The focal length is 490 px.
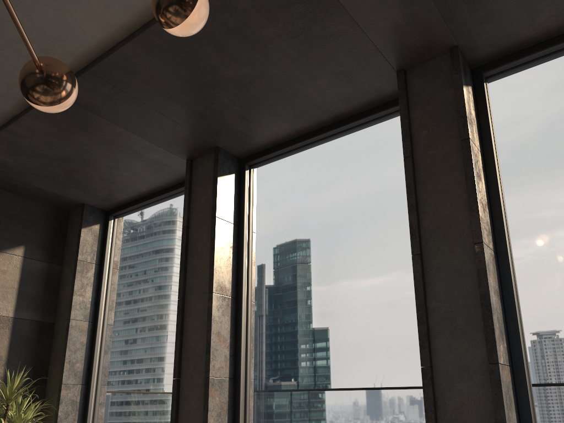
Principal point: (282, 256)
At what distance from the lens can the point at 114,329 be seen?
4692 mm

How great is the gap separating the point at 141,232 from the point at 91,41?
2.22m

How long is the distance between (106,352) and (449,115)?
3.71 m

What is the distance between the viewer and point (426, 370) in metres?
2.49

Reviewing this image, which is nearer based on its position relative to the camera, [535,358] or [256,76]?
[535,358]

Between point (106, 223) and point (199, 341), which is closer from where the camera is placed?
point (199, 341)

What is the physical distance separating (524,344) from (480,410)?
0.46m

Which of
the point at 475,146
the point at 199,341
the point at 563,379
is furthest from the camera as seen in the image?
the point at 199,341

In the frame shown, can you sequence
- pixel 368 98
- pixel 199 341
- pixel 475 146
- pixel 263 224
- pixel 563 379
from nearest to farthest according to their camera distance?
pixel 563 379 < pixel 475 146 < pixel 368 98 < pixel 199 341 < pixel 263 224

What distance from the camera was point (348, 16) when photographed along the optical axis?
2603 millimetres

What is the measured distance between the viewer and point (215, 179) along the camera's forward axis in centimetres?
385

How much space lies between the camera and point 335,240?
3373mm

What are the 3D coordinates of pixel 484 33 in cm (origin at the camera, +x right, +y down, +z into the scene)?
(114, -125, 272)

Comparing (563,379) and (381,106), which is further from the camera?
(381,106)

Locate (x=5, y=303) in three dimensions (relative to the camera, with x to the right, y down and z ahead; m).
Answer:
(-2.58, 0.44, 4.53)

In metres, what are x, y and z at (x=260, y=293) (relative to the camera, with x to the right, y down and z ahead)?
(-0.16, 0.29, 3.67)

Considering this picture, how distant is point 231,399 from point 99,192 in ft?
8.24

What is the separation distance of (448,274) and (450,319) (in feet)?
0.78

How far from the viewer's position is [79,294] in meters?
4.79

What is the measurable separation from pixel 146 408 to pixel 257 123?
2.55 metres

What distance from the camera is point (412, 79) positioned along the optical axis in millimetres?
2980

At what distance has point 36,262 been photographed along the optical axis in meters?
4.84

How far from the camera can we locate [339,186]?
3.46 meters
